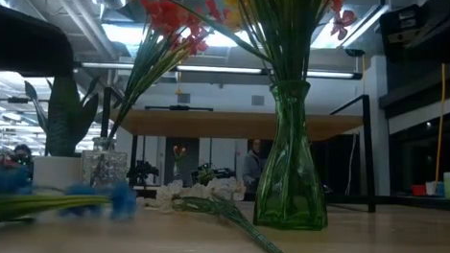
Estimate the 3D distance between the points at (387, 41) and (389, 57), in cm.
1.7
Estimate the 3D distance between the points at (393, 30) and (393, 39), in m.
0.011
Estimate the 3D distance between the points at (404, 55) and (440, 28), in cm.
9.7
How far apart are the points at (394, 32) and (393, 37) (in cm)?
0.8
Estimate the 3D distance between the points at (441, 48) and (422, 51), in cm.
1.5
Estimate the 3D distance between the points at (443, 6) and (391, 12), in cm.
6.1
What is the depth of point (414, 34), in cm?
31.7
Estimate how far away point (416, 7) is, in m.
0.306
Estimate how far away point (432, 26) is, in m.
0.259
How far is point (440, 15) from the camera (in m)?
0.264
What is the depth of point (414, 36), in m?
0.317
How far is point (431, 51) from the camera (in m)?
0.239
